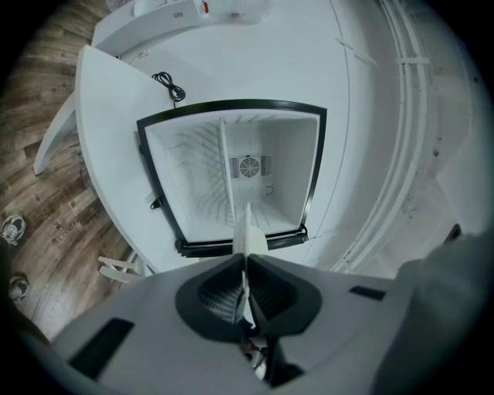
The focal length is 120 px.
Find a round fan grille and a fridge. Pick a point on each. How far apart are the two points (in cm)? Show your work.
Round fan grille: pixel (249, 166), depth ≈ 46.8 cm
Fridge: pixel (201, 170), depth ≈ 45.7 cm
Offset in the image plane ≈ 20.2 cm
Depth offset = 46.8 − 45.7 = 1.1 cm
Total distance = √(offset in the image plane² + depth offset²) = √(20.2² + 1.1²) = 20.2 cm
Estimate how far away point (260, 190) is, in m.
0.544
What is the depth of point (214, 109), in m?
0.199
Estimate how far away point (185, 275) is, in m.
0.060
